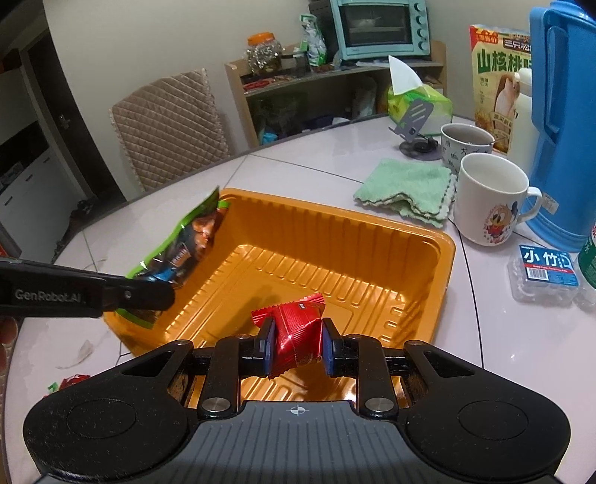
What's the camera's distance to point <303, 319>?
129mm
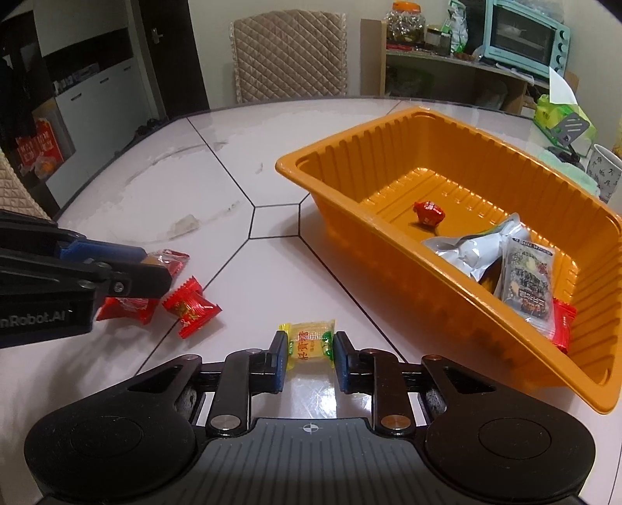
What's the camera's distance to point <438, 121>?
269mm
